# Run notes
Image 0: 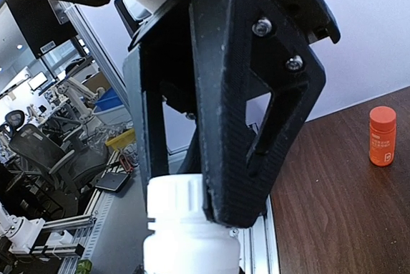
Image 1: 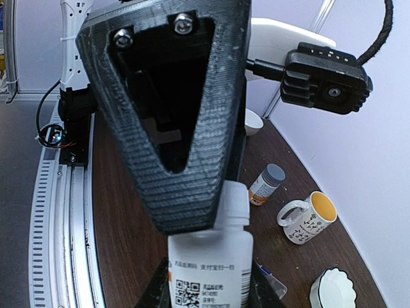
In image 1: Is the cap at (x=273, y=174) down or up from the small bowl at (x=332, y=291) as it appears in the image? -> up
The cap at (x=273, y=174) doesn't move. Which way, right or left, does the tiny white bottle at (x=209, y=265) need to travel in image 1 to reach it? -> right
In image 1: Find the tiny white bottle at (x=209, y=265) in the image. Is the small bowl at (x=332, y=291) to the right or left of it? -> right
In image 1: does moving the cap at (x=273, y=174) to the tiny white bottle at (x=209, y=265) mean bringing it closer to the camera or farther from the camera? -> closer
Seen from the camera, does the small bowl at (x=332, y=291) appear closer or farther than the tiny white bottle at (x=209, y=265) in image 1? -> farther
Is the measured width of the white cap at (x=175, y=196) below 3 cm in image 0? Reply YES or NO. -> YES
